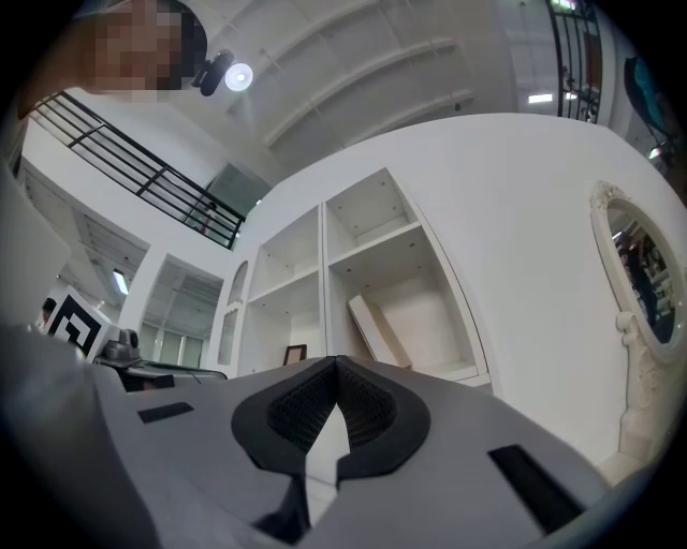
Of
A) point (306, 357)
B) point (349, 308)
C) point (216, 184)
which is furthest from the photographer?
point (216, 184)

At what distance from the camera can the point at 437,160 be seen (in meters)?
0.724

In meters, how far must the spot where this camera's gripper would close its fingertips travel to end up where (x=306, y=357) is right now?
0.626

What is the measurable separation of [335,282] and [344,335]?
14.1 cm

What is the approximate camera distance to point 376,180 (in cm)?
53.4

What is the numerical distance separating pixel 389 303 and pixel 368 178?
450 mm

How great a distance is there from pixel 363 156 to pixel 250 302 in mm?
1368

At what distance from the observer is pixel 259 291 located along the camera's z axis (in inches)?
27.14

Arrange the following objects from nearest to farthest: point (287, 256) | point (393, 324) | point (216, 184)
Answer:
point (393, 324) < point (287, 256) < point (216, 184)

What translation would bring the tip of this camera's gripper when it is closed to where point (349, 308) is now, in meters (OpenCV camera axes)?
(0.029, 0.044, 0.337)

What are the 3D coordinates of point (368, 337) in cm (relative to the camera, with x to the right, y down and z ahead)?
(6.7, 15.6, 37.9)

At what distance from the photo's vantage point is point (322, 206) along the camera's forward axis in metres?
0.595

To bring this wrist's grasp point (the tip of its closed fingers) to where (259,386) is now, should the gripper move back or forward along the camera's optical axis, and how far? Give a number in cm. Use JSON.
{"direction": "back", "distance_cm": 4.3}

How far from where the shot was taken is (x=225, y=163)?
2.426 metres

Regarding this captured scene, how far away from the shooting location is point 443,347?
39.5 cm

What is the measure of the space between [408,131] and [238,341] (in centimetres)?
179.4

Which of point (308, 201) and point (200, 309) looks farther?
point (200, 309)

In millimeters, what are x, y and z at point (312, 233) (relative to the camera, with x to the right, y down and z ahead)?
(-135, -192, 749)

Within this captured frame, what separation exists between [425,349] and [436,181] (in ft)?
2.478

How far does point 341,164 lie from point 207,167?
277.2 cm

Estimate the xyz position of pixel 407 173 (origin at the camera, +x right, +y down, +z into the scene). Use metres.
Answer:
(0.377, -0.576, 0.804)

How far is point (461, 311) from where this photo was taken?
0.735 feet

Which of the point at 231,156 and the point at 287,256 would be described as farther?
the point at 231,156

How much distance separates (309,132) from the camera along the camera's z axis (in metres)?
2.971

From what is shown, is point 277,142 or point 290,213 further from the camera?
point 277,142

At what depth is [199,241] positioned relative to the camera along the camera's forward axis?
153.3 centimetres

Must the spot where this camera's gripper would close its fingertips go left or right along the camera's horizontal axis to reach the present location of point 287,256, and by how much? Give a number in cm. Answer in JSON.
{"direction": "left", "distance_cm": 29.6}
